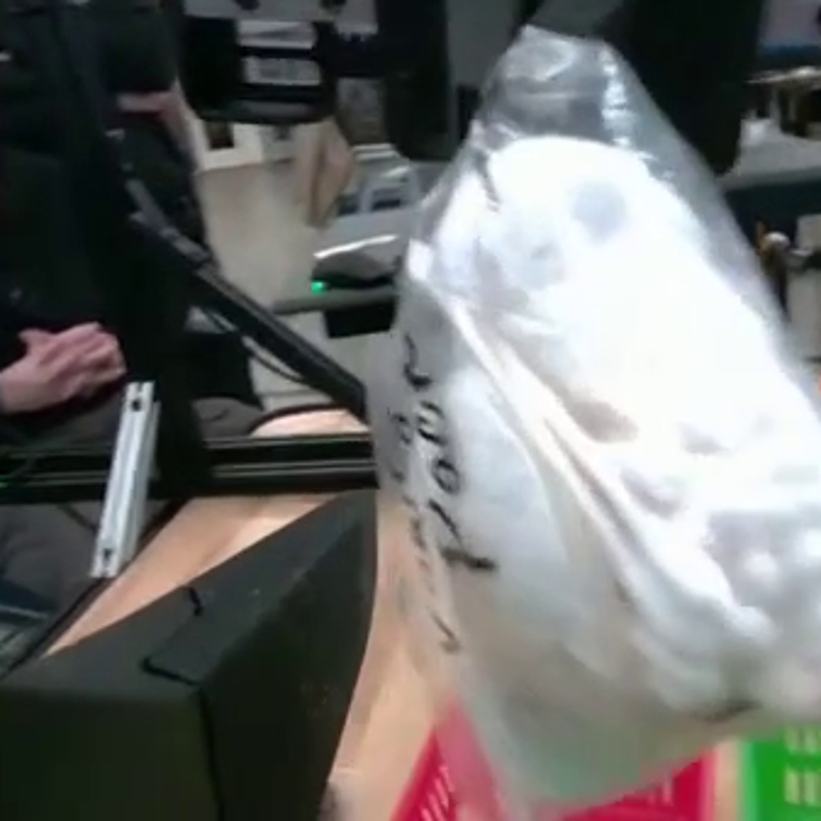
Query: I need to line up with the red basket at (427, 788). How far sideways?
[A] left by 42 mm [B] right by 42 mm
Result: A
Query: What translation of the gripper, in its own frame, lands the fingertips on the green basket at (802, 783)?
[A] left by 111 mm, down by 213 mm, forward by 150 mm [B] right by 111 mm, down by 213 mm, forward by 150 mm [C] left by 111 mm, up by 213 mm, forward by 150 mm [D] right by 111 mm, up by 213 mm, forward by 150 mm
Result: B
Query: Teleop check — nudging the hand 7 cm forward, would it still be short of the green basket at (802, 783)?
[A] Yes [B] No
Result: A
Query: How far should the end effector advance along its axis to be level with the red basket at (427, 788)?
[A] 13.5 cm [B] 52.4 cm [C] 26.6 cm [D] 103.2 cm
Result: A
